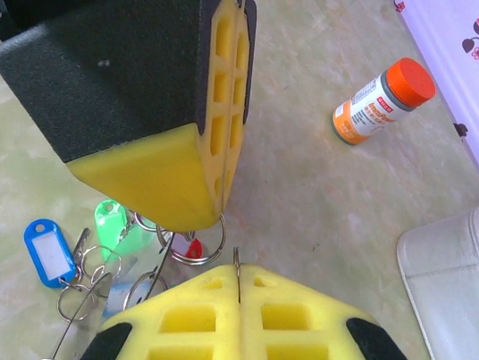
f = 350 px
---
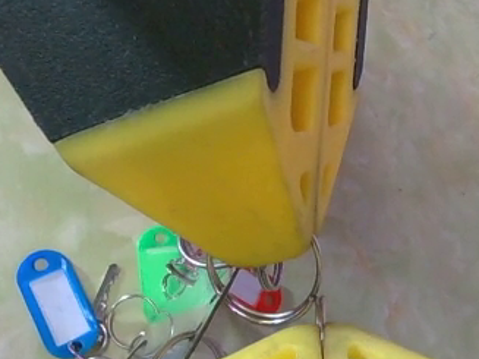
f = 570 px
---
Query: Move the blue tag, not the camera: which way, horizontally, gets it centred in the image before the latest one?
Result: right
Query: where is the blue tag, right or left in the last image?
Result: left
